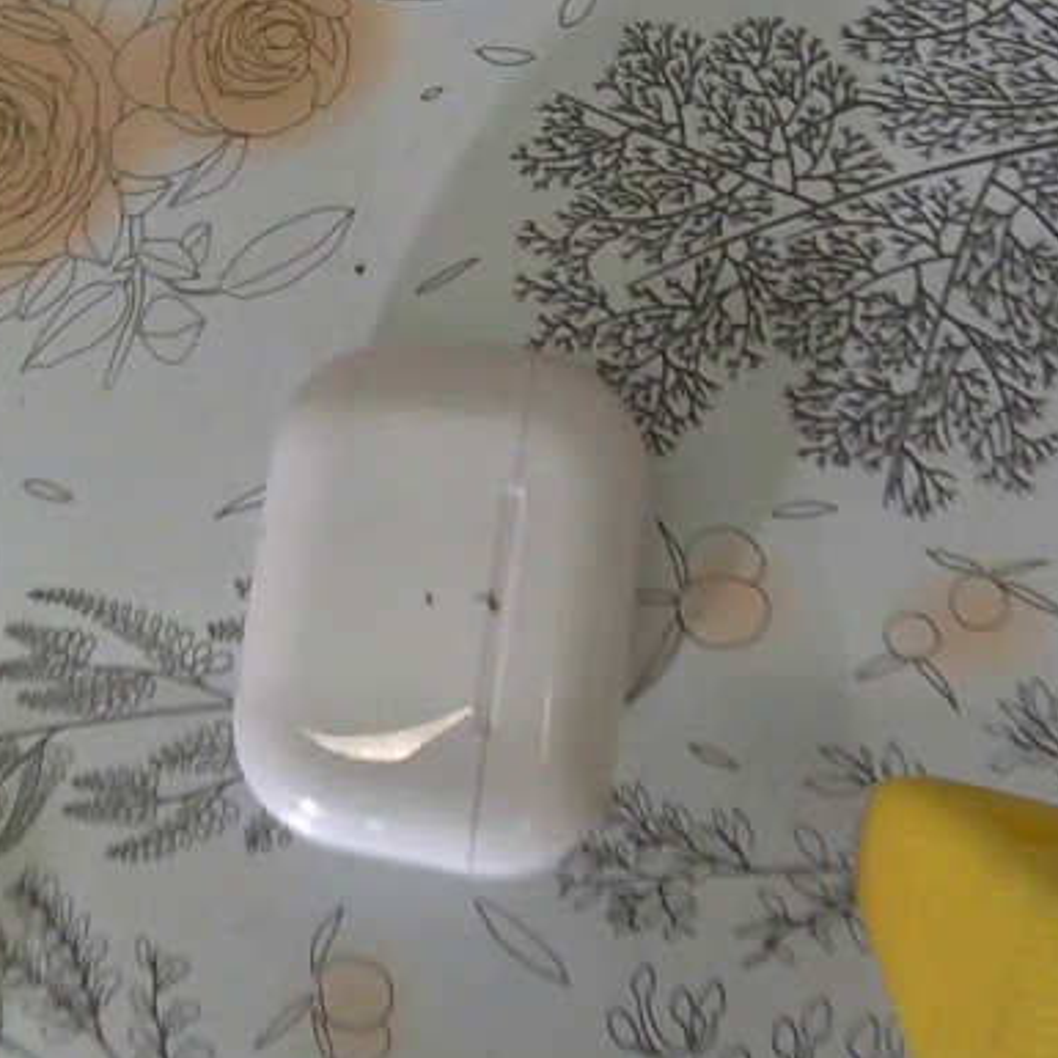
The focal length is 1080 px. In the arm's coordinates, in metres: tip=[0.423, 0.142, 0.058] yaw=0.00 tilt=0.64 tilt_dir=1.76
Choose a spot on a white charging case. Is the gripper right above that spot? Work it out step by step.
White charging case: at (441, 608)
Where the gripper would land: (424, 804)
Gap right in the picture ~ 0.002 m
Gap up in the picture ~ 0.020 m
Picture right, in the arm's axes = (cos(yaw), sin(yaw)) = (cos(0.00), sin(0.00)) = (1.000, 0.000)
Picture up, in the arm's axes = (-sin(yaw), cos(yaw)) = (0.000, 1.000)
Move = gap right * picture right + gap up * picture up = 0.002 * (1.000, 0.000) + 0.020 * (0.000, 1.000) = (0.002, 0.020) m
New position = tip + move = (0.423, 0.142) + (0.002, 0.020) = (0.425, 0.162) m
Distance to move = sqrt(0.002**2 + 0.020**2) = 0.02010 m
Lined up (within 0.02 m)? 0.02010 >= 0.02, so no
